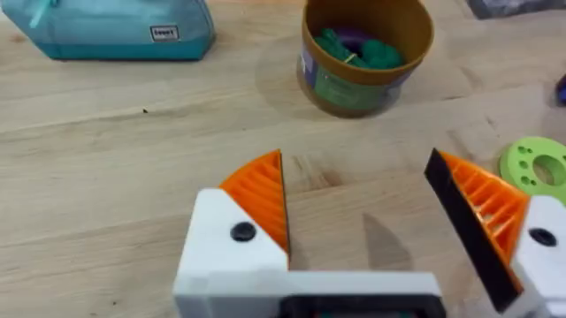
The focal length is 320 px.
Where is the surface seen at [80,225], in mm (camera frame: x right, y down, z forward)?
(-161, 51, 259)

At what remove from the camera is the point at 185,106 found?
0.30 meters

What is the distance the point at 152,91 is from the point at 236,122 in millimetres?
85

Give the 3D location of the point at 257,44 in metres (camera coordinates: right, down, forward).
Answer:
(-0.024, -0.122, 0.334)

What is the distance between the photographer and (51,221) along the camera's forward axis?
0.847ft

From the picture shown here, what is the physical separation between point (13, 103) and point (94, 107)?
2.64 inches

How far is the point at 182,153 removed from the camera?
0.29 metres

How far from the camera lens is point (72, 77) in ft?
0.98

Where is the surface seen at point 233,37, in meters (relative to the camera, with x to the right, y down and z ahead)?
(-0.048, -0.129, 0.334)

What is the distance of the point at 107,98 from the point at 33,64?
7.7 centimetres

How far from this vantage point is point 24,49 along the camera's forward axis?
303mm

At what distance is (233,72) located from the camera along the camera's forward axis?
32.1cm

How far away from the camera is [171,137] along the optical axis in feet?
0.96

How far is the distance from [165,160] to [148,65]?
0.10 meters

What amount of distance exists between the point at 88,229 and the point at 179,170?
0.275 feet

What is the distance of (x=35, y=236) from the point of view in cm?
25.4

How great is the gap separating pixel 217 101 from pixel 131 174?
10.2 centimetres

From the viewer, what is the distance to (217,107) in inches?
12.07
